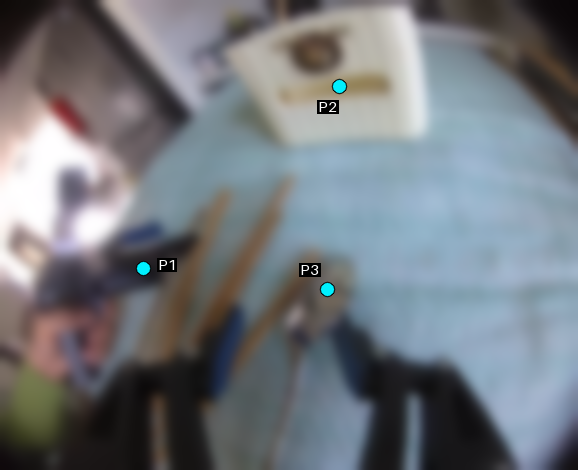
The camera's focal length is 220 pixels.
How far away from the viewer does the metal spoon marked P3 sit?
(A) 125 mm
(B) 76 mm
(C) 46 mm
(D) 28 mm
(A) 125 mm

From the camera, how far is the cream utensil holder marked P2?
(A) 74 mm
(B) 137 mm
(B) 137 mm

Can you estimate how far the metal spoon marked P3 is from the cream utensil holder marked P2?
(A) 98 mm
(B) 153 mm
(B) 153 mm

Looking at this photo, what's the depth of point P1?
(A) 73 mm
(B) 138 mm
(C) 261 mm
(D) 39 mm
(B) 138 mm

